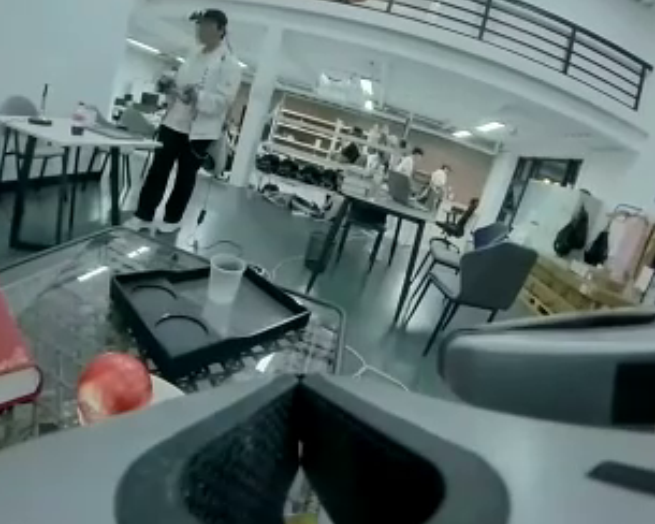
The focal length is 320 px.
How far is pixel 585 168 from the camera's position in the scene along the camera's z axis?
194.24 inches

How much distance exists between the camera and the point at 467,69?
3.571m

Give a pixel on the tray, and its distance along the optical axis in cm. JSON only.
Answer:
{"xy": [179, 318], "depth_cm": 48.7}

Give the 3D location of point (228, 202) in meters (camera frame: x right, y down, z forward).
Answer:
(-1.134, -0.673, 3.571)

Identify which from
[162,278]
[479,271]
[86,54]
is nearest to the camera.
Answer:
[162,278]

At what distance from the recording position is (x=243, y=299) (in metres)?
0.641

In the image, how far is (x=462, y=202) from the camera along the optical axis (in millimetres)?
6954

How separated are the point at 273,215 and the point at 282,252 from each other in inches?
40.07

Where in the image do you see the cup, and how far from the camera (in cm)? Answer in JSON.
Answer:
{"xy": [228, 282], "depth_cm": 57.3}

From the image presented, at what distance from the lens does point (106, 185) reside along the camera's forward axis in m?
2.752

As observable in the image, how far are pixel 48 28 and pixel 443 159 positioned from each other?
6916 millimetres

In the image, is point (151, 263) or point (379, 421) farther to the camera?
point (151, 263)

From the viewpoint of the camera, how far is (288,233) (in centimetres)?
326.2

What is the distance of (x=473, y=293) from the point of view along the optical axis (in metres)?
1.718

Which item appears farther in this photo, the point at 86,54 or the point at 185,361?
the point at 86,54

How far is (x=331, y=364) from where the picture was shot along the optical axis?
56.0cm

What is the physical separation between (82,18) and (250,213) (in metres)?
2.563

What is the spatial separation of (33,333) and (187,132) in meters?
2.005

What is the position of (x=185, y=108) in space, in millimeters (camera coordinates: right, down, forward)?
(-963, -1049, 1933)
